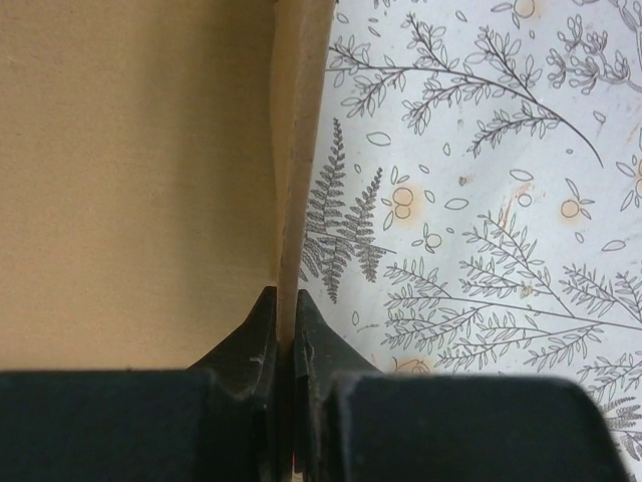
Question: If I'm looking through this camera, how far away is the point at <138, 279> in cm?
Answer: 15.6

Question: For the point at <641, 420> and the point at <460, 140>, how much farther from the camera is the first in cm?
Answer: 3.5

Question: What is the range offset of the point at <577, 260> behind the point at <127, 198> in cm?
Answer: 6.3

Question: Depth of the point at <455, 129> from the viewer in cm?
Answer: 19.2

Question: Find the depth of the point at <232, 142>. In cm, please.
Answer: 14.5

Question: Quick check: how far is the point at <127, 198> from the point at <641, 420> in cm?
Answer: 26.4

